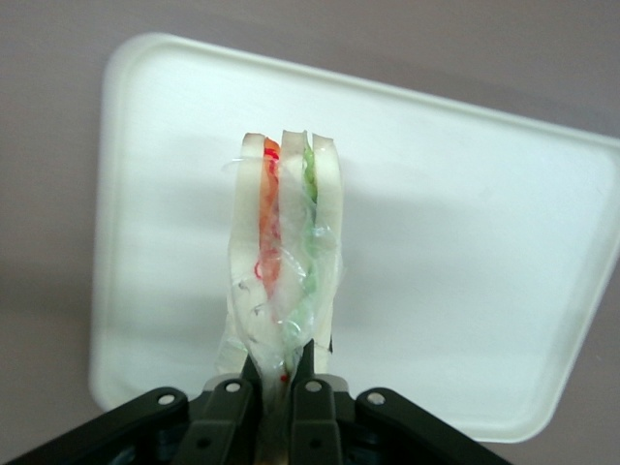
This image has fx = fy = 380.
Operator: What's the distance from my viewpoint to the tray near (x=465, y=251)? In centimetres, please.
Robot: 28.3
Operator: What's the depth to the spot at pixel (x=323, y=248)? In centimetres, please.
Robot: 15.3
Operator: is the camera less than 38 centimeters away from the spot at pixel (x=110, y=382)
Robot: Yes.
Operator: From the camera, how far is the spot at pixel (x=361, y=303)? In centimetres, please.
Robot: 28.3
Operator: Work out how far the spot at pixel (x=227, y=245) is from the camera's viewpoint. In centimetres, please.
Robot: 26.1
Operator: From the camera, how far is the spot at pixel (x=566, y=156)? In centimetres, please.
Robot: 27.3
